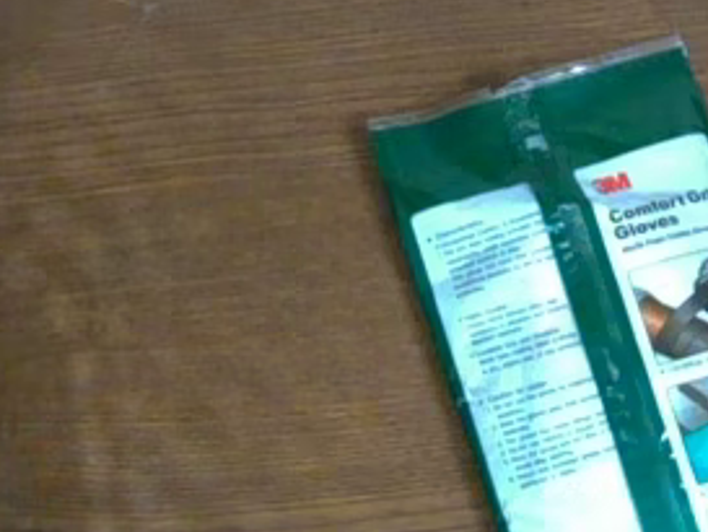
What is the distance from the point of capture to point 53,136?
1.276ft

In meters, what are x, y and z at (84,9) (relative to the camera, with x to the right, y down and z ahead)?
(-0.125, -0.119, 0.399)

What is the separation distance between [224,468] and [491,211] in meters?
0.155

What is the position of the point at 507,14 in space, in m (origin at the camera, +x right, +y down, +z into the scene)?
(0.068, -0.111, 0.377)

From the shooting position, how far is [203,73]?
0.387 meters

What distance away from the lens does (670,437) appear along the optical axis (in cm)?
32.1

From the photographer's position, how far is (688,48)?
365 millimetres

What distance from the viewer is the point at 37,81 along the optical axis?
39.5 cm

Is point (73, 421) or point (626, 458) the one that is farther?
point (73, 421)

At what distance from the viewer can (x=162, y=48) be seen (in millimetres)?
391

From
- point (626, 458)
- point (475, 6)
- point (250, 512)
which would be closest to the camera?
point (626, 458)

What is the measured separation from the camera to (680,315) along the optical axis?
0.329 m

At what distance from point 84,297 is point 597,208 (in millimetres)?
223

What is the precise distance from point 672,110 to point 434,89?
0.102 meters

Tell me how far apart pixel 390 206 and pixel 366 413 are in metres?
0.089

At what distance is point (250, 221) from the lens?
37.1 cm

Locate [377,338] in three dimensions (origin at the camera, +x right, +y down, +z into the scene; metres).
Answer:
(0.010, 0.031, 0.356)

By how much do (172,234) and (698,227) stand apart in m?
0.223

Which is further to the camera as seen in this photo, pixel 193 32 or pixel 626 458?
pixel 193 32

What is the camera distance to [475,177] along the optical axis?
1.159 ft

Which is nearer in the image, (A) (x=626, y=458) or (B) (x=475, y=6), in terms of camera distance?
(A) (x=626, y=458)

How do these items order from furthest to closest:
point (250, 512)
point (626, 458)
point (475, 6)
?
point (475, 6) → point (250, 512) → point (626, 458)

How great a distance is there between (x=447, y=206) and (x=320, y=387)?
0.304ft
